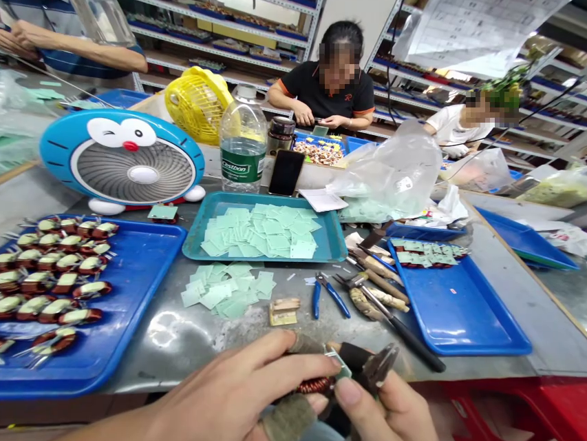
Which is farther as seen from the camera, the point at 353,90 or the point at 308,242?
the point at 353,90

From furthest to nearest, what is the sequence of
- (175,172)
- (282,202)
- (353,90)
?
(353,90) → (282,202) → (175,172)

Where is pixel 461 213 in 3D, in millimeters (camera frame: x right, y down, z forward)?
(492, -28, 615)

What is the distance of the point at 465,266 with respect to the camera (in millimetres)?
575

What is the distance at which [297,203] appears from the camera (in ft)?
1.994

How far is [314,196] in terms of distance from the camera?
0.595 m

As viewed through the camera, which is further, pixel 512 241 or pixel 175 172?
pixel 512 241

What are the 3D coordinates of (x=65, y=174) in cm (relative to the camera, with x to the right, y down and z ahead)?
(-37.0, -9.9, 37.4)

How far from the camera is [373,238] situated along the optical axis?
518 mm

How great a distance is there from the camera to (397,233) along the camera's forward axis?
23.65 inches

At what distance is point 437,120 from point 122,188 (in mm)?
1521

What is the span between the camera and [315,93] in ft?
3.578

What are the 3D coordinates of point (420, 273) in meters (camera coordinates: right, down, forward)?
(0.321, 0.178, 0.533)

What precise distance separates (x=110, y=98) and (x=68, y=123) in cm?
77.1

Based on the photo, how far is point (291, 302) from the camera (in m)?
0.366

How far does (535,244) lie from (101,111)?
1268 millimetres

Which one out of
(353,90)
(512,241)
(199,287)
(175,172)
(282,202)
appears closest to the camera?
(199,287)

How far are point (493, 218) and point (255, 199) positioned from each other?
33.89 inches

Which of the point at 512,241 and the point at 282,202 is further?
the point at 512,241

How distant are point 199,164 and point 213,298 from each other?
358 mm

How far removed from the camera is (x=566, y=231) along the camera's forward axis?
0.757 metres

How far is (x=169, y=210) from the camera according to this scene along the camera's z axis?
47.5cm

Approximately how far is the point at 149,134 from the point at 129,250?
28.1 centimetres
